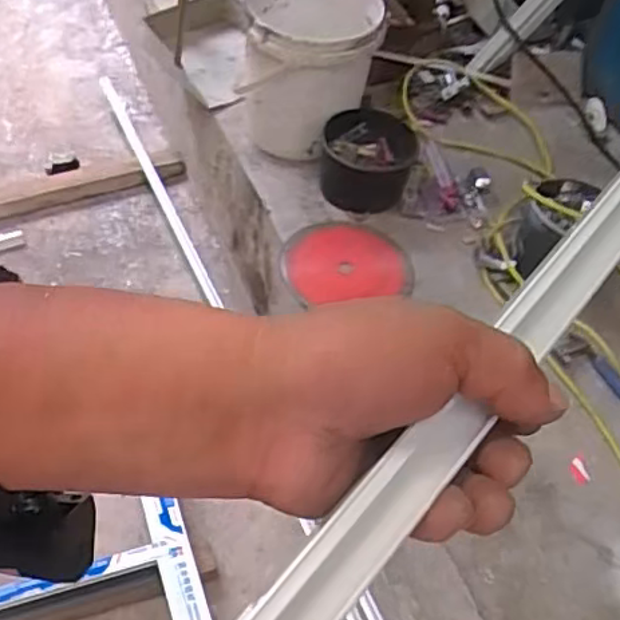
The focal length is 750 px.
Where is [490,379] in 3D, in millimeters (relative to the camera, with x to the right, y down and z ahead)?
(61, 24, 257)

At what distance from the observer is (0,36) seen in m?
2.478

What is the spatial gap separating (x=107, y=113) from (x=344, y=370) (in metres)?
1.998

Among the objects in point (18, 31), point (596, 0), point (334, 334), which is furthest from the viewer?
point (18, 31)

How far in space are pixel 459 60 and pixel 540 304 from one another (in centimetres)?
139.3

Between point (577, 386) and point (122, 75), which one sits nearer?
point (577, 386)

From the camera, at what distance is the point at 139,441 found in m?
0.239

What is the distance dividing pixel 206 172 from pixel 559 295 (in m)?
1.443

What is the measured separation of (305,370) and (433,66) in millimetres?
1437

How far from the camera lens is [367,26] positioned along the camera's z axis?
1.327 metres

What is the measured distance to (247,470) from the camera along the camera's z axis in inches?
9.55

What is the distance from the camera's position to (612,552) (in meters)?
0.988

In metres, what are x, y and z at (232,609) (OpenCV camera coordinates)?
(-0.125, 0.487, 1.163)

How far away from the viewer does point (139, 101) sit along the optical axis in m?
2.158

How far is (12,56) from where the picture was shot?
2.329 m

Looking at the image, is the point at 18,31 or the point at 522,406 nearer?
the point at 522,406

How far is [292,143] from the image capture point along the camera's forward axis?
1456mm

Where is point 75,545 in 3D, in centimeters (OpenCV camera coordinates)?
(-8.9, 9.0, 27.1)

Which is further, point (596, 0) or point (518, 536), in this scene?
point (596, 0)

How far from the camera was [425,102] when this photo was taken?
5.106 ft

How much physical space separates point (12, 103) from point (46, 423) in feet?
7.064

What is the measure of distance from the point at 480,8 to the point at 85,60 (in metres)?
1.310

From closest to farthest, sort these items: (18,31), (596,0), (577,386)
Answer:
1. (577,386)
2. (596,0)
3. (18,31)
